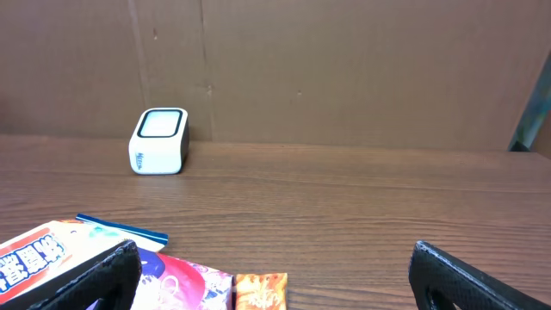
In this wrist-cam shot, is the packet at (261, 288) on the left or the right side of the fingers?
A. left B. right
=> A. left
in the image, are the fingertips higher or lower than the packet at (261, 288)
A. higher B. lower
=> A. higher
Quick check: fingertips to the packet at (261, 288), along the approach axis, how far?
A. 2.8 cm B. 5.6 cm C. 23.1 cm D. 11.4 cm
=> D. 11.4 cm
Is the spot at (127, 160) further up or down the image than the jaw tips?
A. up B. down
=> A. up
